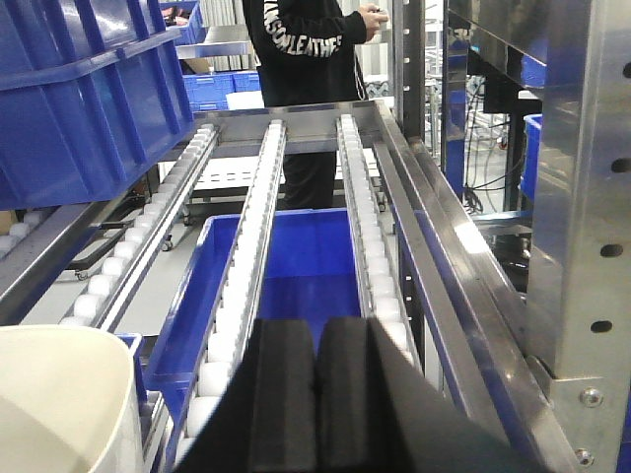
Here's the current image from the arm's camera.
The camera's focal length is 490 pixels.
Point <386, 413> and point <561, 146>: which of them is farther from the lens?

point <561, 146>

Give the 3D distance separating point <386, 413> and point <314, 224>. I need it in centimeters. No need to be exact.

96cm

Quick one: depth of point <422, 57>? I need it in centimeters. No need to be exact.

87cm

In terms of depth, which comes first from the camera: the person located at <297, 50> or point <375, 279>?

point <375, 279>

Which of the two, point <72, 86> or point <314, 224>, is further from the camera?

point <314, 224>

